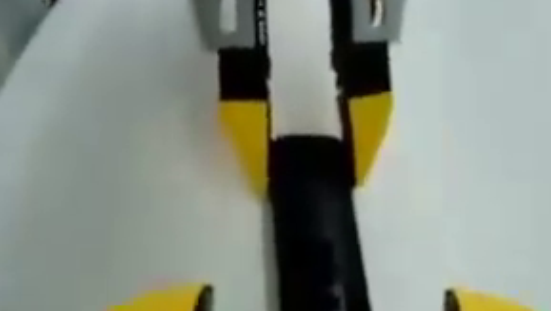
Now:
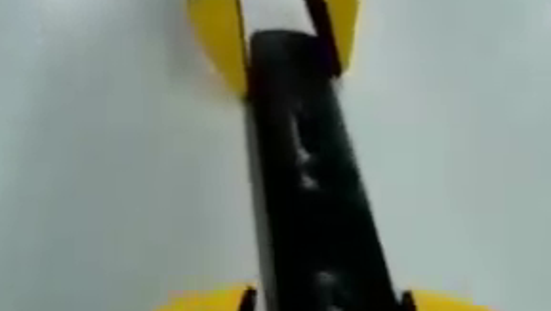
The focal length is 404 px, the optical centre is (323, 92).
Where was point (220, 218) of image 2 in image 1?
[503, 276]
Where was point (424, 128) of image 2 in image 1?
out of view
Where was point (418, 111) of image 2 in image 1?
out of view
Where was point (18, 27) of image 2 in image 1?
hidden
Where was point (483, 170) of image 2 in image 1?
out of view
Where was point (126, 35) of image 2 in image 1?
hidden
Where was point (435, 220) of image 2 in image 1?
out of view
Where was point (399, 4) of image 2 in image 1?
out of view
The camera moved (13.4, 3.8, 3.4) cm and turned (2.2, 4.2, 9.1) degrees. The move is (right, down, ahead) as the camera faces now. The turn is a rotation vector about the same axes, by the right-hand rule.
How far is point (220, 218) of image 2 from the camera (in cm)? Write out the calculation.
In image 1: (503, 276)
Lens distortion: too large to triangulate
Depth by eye ~ 14.7 cm
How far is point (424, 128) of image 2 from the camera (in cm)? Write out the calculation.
In image 1: out of view, so can't triangulate
Depth by eye ~ 18.7 cm
